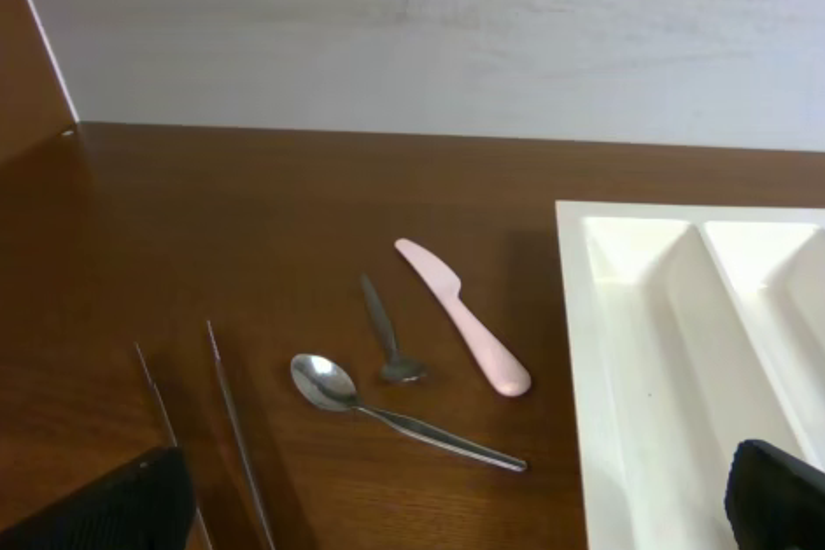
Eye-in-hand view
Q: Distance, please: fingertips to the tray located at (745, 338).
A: Estimated at 24.4 centimeters.
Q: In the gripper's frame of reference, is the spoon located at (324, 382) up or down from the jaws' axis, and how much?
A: For the arm to point straight at the spoon located at (324, 382), its up/down shift in the gripper's frame is 12.9 centimeters down.
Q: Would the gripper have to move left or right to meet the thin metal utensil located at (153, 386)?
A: The answer is left.
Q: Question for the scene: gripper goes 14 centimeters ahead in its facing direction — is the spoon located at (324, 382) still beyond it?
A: yes
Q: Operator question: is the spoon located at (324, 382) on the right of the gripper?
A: no
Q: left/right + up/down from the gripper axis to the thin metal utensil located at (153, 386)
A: It's 18.1 centimeters to the left and 13.2 centimeters down in the gripper's frame.
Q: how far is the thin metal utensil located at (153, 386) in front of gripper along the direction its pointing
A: About 19.5 centimeters, forward only.
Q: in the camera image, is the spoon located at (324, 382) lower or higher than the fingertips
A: The spoon located at (324, 382) is higher in the camera image.
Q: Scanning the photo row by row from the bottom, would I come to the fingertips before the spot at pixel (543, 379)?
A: Yes.
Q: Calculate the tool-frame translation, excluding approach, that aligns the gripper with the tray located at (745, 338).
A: To line the gripper up with the tray located at (745, 338) in its own frame, it should move 14.5 centimeters to the right and 8.7 centimeters down.
